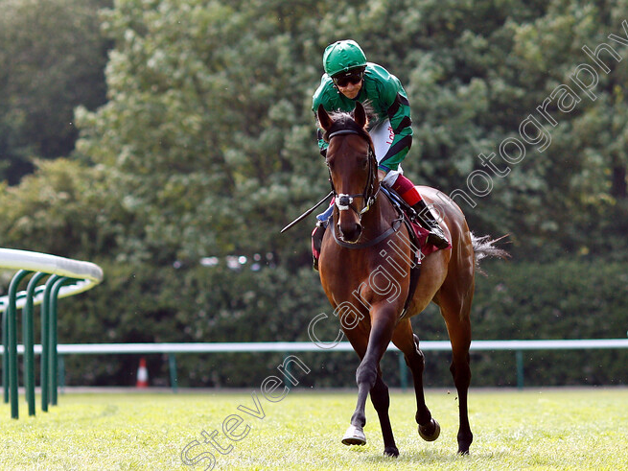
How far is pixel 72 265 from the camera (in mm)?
15674

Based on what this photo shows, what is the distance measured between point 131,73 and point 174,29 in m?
2.54

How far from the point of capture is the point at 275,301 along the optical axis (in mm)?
35160

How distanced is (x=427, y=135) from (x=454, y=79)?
2.43 meters

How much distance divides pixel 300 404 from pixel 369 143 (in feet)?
43.2

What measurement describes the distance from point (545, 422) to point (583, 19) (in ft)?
67.0

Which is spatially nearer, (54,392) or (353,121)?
(353,121)

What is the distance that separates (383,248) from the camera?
11.7 metres

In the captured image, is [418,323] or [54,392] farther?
[418,323]

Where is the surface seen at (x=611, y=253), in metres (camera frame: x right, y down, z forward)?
(6.11, 0.37, 39.06)

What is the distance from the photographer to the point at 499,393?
30361 mm

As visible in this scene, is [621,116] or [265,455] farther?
[621,116]

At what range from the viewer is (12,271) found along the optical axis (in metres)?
37.3

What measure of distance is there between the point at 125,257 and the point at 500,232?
25.6ft

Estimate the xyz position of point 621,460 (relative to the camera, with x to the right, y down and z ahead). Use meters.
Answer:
(1.74, 1.28, 10.76)

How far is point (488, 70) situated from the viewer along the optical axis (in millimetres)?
37984

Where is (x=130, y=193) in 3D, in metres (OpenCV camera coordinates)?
(-3.90, -0.90, 40.55)

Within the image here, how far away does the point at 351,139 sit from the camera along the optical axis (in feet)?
36.4

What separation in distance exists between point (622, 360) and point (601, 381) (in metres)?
0.57

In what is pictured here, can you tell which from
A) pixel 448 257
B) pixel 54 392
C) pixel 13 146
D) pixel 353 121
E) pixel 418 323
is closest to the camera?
pixel 353 121

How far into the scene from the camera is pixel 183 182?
38607mm

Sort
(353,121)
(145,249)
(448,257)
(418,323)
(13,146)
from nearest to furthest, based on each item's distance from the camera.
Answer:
1. (353,121)
2. (448,257)
3. (418,323)
4. (145,249)
5. (13,146)

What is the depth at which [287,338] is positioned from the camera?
3494cm
